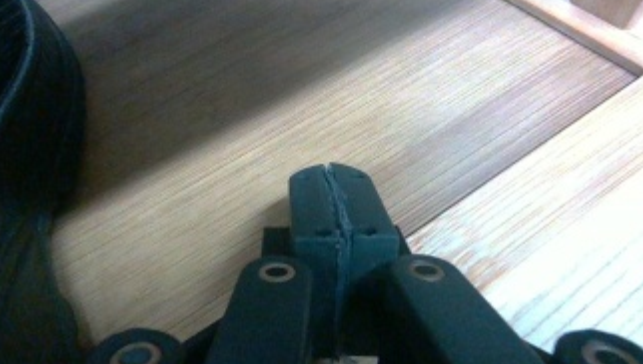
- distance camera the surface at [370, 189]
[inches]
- 3.5 inches
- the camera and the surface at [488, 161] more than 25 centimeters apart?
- nope
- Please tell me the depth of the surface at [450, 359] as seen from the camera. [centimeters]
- 5.5 centimeters
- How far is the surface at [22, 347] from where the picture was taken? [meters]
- 0.070 meters
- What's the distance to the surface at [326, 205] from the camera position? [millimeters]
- 84 millimeters
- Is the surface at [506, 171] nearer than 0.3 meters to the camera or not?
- yep
